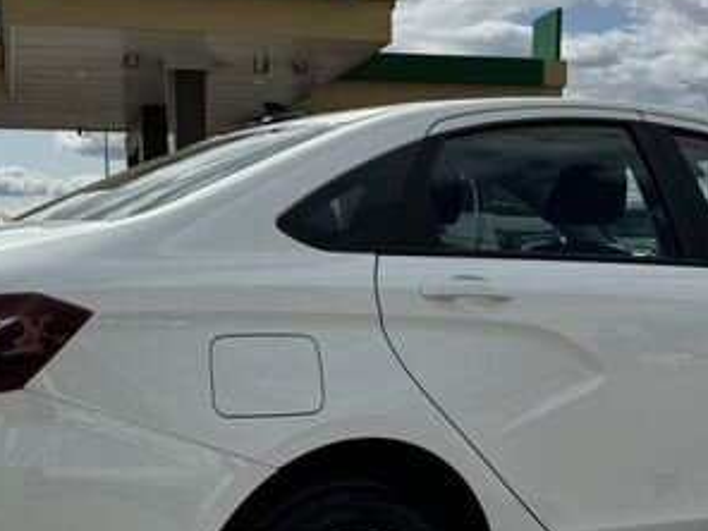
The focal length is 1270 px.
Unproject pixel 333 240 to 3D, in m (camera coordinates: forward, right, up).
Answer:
(3.11, -0.05, 0.06)

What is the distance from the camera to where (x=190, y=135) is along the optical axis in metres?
23.8

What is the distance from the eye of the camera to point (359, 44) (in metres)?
20.7

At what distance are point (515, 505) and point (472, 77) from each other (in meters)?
25.7

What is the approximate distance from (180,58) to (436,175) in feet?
64.9

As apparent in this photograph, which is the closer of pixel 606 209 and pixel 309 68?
pixel 606 209

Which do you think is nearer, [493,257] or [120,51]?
[493,257]

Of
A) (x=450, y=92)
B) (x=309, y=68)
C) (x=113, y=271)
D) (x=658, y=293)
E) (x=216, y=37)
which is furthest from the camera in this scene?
(x=450, y=92)

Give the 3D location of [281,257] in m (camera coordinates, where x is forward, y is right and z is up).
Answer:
(3.00, -0.17, 0.02)

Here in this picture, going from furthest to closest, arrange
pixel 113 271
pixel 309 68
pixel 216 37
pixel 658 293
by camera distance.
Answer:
1. pixel 309 68
2. pixel 216 37
3. pixel 658 293
4. pixel 113 271

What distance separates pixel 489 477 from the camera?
124 inches

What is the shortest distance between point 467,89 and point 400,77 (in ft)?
5.28

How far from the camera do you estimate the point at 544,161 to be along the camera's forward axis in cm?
361

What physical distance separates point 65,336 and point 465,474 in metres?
1.04

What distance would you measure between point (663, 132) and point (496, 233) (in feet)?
2.58

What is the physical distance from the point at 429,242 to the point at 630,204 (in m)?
0.78

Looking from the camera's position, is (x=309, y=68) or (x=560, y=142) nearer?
(x=560, y=142)

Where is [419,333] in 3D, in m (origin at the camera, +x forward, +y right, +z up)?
(3.08, 0.16, -0.17)

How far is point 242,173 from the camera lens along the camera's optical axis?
10.6ft

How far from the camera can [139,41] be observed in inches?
816

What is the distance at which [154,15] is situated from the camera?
19.5 metres

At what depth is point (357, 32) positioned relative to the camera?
20165 millimetres

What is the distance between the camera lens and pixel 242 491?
2.82 metres
